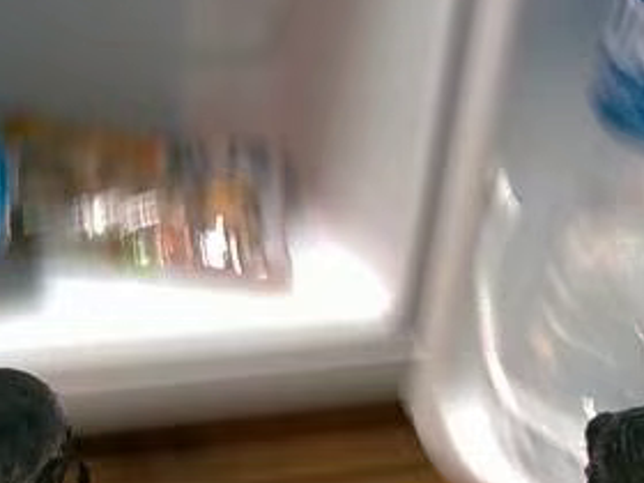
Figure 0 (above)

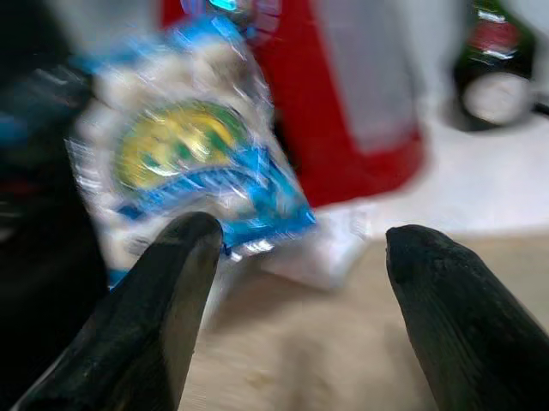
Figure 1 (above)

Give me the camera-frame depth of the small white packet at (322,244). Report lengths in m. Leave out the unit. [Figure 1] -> 0.296
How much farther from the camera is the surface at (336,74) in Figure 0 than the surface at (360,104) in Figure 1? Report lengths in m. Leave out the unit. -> 0.110
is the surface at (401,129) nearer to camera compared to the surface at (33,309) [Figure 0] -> No
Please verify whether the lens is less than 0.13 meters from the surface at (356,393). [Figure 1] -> No
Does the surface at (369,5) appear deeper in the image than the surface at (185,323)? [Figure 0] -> Yes
